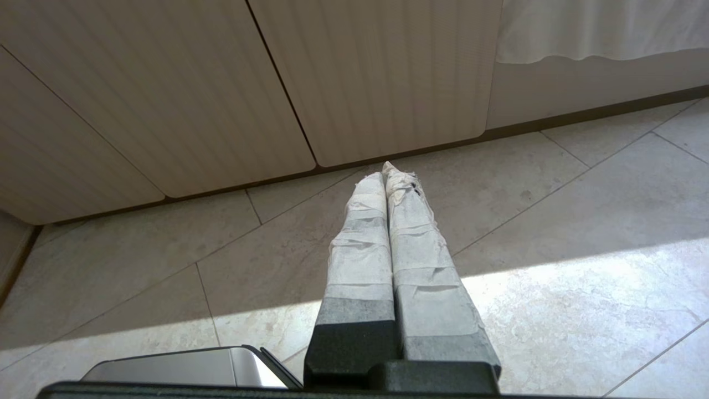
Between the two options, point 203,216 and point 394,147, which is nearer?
point 394,147

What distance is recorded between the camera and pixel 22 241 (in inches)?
39.36

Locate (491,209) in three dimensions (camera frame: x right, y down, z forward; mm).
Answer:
(302, 23, 806)

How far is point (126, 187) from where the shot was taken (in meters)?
0.905

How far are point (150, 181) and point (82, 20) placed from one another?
42.1 cm

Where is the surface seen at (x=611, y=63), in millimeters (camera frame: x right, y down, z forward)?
(535, -286, 742)

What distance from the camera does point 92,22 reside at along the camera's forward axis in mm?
569

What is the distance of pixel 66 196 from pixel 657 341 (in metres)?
1.336

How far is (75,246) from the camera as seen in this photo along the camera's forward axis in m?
0.989

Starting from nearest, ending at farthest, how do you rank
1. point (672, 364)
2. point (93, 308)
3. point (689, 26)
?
point (672, 364) → point (689, 26) → point (93, 308)

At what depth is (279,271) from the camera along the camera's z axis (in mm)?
828

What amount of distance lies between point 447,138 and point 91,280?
3.240ft

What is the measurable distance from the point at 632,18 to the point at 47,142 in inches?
47.66

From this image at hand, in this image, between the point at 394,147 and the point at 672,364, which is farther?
the point at 394,147

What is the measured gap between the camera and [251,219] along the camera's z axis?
931 mm

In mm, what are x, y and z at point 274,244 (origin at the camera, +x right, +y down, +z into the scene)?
(-206, 110, 873)

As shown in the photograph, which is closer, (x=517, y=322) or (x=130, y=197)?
(x=517, y=322)

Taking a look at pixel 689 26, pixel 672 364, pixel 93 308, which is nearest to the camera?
pixel 672 364

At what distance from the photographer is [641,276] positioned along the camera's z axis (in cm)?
66.7

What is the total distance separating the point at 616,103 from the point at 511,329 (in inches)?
24.07

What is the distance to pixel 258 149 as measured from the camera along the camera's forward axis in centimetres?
84.6

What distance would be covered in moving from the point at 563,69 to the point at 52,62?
0.988 m

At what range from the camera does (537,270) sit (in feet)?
2.327
